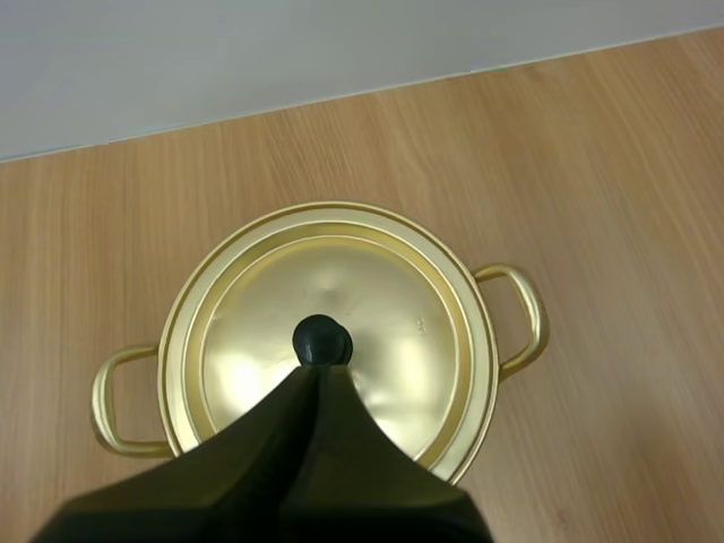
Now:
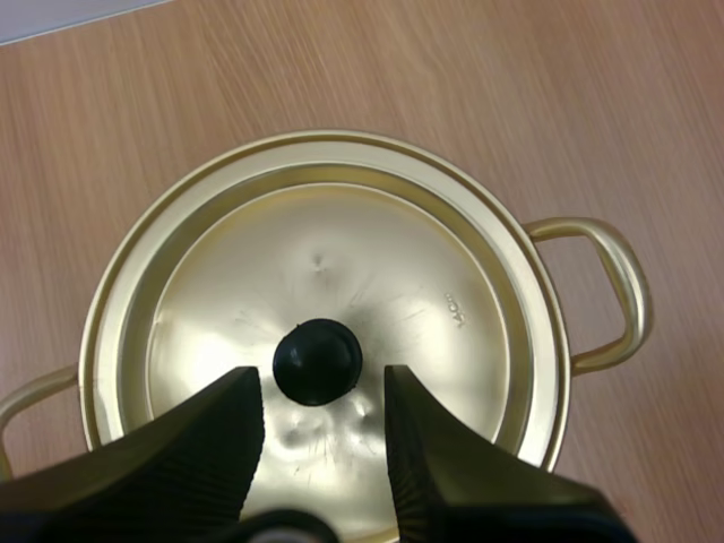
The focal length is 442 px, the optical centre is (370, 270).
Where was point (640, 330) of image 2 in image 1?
[537, 338]
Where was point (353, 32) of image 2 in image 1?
[370, 141]
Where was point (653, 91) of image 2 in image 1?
[588, 193]
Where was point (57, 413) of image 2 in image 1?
[118, 400]
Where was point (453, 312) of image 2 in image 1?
[418, 325]
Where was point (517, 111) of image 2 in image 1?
[486, 202]
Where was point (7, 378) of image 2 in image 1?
[87, 370]
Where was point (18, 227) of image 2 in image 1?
[114, 261]
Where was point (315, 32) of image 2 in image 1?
[342, 140]
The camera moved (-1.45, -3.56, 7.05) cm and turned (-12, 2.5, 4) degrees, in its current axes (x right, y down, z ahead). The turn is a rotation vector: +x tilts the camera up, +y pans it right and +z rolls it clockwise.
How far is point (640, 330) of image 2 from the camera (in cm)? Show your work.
Same point in image 1: (537, 338)
Lens distortion: small
With the camera's turn undone = (537, 338) rotated by (12, -2.5, -4) degrees = (515, 234)
Disparity in x = 515 - 640 = -125 px
Pixels from centre = 515 - 370 = 145 px
Depth = (focal length * move right - pixels from centre * move ahead) / disparity = (442 * (-1.45) - 145 * 7.05) / (-125) = (-640.9 - 1022.25) / (-125) = -1663.15 / (-125) = 13.3 cm
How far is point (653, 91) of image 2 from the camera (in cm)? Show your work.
Same point in image 1: (588, 193)
Lens distortion: small
With the camera's turn undone = (588, 193) rotated by (12, -2.5, -4) degrees = (568, 80)
Disparity in x = 568 - 653 = -85 px
Pixels from centre = 568 - 370 = 198 px
Depth = (focal length * move right - pixels from centre * move ahead) / disparity = (442 * (-1.45) - 198 * 7.05) / (-85) = (-640.9 - 1395.9) / (-85) = -2036.8 / (-85) = 24.0 cm
